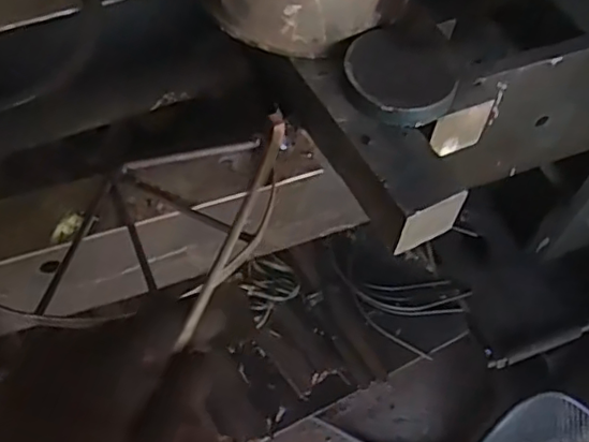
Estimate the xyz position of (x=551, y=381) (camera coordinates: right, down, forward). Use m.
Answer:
(0.462, 0.288, 1.176)

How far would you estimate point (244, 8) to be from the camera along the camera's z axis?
0.47 meters

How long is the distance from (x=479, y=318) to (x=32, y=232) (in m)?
0.81

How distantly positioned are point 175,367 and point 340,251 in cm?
79.5

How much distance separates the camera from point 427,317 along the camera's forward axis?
1035mm

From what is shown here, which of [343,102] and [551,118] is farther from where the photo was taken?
[551,118]

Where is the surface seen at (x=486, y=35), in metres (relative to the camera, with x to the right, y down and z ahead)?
(0.265, -0.255, 0.906)

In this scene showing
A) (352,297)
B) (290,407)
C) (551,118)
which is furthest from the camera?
(352,297)

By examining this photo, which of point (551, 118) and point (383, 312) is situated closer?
point (551, 118)

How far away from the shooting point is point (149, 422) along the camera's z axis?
287 mm

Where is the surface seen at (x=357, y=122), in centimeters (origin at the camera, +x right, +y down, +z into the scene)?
(4.4, -6.8, 45.4)

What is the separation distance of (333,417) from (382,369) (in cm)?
41.2

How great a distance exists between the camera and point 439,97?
1.480 feet

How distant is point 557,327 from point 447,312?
0.18m

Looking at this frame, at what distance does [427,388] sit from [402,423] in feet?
0.28

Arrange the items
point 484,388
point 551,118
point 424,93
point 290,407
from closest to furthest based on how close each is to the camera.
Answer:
point 424,93
point 551,118
point 290,407
point 484,388

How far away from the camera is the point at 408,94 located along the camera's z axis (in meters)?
0.45

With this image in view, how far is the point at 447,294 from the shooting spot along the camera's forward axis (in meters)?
1.06

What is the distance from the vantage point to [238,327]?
1006 mm

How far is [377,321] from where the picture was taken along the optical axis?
3.412 ft

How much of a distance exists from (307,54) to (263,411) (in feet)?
2.03

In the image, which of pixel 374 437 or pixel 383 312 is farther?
pixel 374 437

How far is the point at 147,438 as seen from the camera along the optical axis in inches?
11.17
